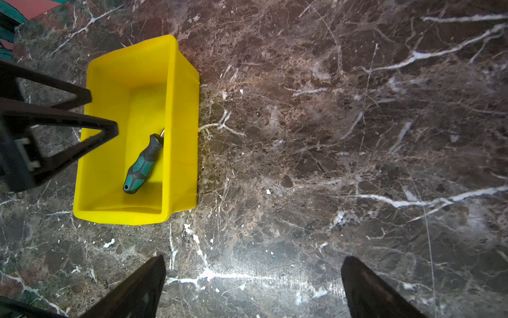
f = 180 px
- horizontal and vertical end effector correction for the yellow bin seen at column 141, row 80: 198 mm to the left, 67 mm up
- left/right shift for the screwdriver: 182 mm to the left
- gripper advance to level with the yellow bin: 280 mm
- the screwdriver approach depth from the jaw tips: 188 mm
